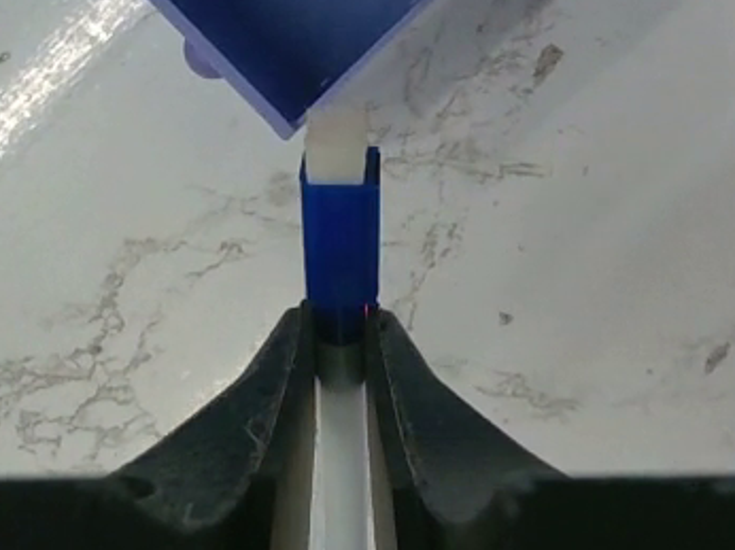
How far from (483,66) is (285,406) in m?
0.22

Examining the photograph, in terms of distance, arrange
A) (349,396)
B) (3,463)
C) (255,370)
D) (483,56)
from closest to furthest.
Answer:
(255,370), (349,396), (483,56), (3,463)

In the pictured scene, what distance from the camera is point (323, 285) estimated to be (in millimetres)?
132

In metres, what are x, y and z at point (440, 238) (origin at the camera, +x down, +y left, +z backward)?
(-0.014, -0.027, -0.311)

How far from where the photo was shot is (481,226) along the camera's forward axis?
310 mm

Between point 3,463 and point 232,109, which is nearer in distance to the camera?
point 232,109

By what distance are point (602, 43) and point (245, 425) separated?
24.2cm

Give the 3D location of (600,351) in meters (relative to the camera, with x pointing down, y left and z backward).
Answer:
(0.029, -0.088, -0.319)

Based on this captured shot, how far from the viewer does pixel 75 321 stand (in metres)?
0.33

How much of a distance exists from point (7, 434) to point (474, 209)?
0.685 ft

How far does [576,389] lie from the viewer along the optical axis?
32.3 centimetres

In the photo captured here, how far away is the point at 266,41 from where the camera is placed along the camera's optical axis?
0.957 feet

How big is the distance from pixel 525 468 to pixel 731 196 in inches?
9.99

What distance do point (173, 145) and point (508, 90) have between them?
0.12 metres

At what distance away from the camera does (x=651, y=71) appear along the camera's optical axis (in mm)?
294

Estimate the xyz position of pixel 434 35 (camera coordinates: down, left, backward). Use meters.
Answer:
(-0.086, -0.024, -0.294)

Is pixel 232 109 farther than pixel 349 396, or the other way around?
pixel 232 109

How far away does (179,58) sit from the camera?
29.9 centimetres

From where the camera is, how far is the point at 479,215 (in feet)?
1.01

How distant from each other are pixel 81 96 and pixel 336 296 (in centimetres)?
21.1

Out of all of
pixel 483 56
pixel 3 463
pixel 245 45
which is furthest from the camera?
pixel 3 463

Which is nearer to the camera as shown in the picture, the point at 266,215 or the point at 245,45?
the point at 245,45

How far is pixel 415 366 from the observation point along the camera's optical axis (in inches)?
4.61
